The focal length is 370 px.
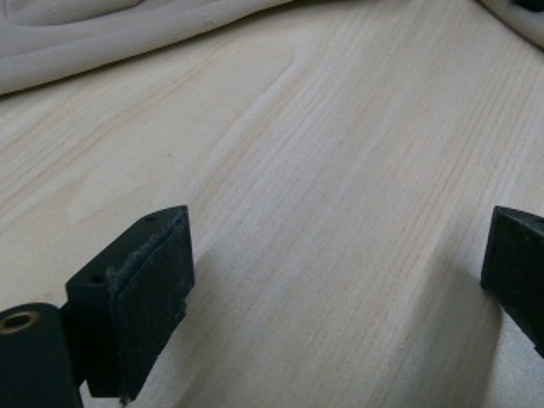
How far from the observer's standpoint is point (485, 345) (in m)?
0.092

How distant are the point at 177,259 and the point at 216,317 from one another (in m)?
0.028

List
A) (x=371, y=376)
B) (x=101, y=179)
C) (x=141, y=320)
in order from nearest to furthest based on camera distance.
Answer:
(x=141, y=320), (x=371, y=376), (x=101, y=179)

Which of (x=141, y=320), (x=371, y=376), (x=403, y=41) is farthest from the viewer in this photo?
(x=403, y=41)

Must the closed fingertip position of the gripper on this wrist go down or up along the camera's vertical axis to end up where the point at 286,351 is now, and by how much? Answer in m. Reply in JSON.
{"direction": "down", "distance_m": 0.031}

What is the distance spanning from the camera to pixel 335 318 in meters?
0.099

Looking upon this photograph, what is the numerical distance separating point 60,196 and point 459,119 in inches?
5.45

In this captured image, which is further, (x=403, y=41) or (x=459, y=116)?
(x=403, y=41)

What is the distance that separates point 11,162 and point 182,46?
75mm

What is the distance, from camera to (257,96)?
13.9cm

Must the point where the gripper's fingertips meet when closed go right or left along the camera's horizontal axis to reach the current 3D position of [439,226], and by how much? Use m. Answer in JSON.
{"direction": "right", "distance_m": 0.031}

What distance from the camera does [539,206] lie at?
109mm

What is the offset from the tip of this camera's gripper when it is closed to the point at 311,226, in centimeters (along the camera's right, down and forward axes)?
(-0.8, -0.1, 0.1)

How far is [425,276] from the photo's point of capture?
103 millimetres

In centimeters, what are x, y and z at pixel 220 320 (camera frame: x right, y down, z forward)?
(-1.4, 3.2, 10.2)

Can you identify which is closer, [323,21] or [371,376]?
[371,376]

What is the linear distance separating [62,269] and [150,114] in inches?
2.36

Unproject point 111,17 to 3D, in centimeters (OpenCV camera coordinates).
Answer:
(-6.7, -7.8, 16.0)

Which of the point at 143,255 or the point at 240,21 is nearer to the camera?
the point at 143,255

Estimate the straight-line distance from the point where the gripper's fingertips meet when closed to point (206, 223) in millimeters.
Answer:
40

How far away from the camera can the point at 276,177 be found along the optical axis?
122mm

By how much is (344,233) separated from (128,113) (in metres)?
0.090

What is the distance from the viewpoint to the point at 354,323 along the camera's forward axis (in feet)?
0.323

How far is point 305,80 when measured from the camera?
5.56 inches

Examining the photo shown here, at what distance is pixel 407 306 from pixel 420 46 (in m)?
0.107

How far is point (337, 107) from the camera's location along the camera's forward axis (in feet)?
0.440

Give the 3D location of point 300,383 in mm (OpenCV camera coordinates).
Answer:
(7, 46, 93)
